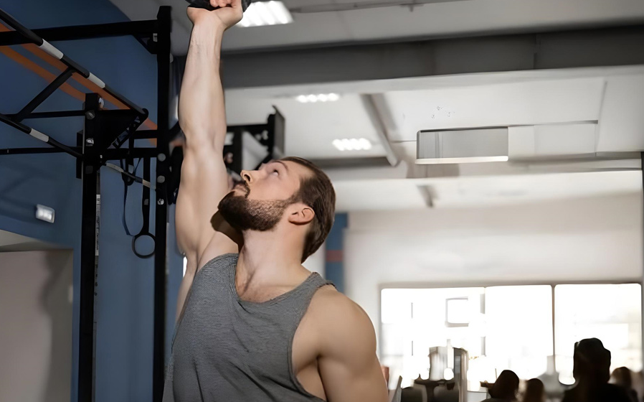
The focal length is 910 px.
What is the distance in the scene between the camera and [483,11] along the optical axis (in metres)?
6.32

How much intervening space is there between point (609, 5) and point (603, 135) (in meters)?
0.99

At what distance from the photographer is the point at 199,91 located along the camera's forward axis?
5.22 feet

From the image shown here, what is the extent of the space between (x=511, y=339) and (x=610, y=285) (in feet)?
2.71

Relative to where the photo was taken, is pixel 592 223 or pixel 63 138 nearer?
pixel 63 138

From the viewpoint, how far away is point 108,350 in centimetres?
612

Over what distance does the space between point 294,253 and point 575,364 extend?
3788mm

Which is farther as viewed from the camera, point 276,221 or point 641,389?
point 641,389

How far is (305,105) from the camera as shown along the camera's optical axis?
24.9 ft

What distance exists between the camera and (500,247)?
21.2ft

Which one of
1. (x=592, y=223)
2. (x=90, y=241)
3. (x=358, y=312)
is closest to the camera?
(x=358, y=312)

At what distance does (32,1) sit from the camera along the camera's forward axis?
5.10m

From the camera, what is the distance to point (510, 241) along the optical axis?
6.46 meters

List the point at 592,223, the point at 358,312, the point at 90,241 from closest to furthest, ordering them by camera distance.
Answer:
the point at 358,312
the point at 90,241
the point at 592,223

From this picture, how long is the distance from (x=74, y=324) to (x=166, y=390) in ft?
14.7

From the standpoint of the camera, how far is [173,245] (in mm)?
7478

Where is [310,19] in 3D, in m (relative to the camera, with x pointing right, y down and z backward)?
(-0.08, -1.26, -6.39)

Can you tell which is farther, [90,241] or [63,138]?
[63,138]

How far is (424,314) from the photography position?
6.50 m

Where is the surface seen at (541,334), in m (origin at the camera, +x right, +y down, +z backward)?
(1.45, 0.89, -6.21)

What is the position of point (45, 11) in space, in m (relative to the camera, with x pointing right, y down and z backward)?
(-1.62, -1.11, -5.25)

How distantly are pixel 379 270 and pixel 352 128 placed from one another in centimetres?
181

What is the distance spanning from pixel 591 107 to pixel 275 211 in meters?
6.06
